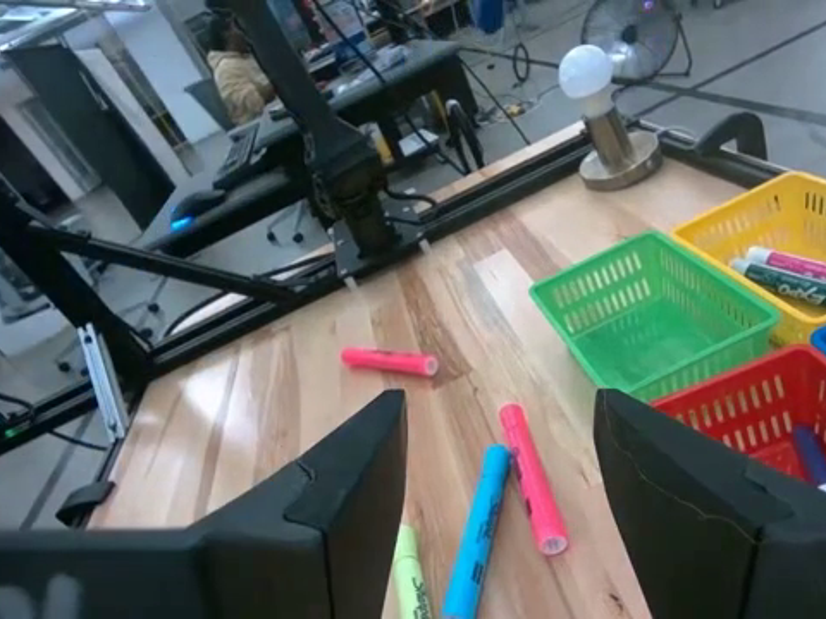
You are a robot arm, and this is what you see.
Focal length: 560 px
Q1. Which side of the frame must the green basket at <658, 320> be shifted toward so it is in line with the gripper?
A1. Left.

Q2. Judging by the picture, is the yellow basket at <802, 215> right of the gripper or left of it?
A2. Right.

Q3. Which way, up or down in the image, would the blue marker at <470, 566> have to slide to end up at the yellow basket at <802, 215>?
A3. Up.

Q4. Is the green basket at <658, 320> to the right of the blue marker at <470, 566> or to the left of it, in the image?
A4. Right.

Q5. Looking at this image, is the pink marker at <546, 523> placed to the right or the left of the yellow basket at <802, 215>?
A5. Left.

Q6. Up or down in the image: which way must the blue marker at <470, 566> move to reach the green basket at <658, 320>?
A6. Up.

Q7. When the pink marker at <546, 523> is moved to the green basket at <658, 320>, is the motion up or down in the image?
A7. Up.

